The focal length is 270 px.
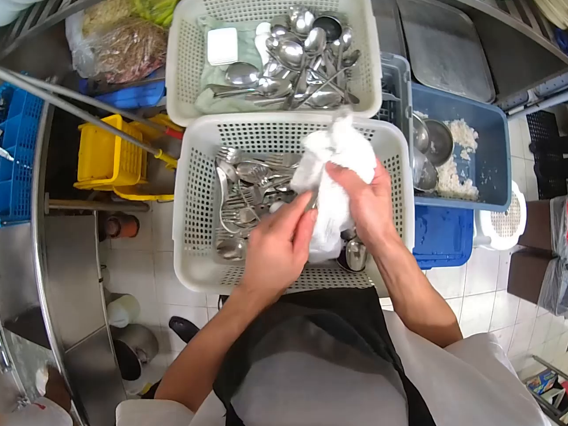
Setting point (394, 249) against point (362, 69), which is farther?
point (362, 69)

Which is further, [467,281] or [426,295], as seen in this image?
[467,281]

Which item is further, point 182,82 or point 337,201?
point 182,82

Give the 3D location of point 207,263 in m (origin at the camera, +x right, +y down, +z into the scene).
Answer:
(-0.141, 0.093, 0.486)

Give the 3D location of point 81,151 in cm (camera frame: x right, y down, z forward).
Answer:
(-75.7, -24.0, 79.5)

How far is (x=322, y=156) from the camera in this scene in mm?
347

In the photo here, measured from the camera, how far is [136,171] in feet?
3.052

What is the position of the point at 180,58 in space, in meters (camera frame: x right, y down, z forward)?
(-0.209, -0.314, 0.459)

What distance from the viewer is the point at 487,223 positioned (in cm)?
89.2

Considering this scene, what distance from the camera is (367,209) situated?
32.2 cm

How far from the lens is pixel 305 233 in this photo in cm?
33.4

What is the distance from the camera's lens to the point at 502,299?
1.354 metres

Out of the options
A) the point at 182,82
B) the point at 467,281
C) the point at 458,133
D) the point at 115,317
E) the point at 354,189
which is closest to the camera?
the point at 354,189

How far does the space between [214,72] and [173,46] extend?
120 millimetres

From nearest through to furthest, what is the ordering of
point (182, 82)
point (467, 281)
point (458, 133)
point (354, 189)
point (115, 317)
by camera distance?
point (354, 189)
point (182, 82)
point (458, 133)
point (115, 317)
point (467, 281)

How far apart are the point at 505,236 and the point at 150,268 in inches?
72.03

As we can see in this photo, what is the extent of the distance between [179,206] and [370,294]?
0.318 metres

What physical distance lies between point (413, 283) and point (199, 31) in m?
0.646

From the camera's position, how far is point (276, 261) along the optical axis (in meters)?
0.305

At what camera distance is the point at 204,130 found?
0.451 meters

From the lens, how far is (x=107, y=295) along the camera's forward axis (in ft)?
4.329

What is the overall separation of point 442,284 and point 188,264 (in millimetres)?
1487

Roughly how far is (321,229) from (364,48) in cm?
36.7
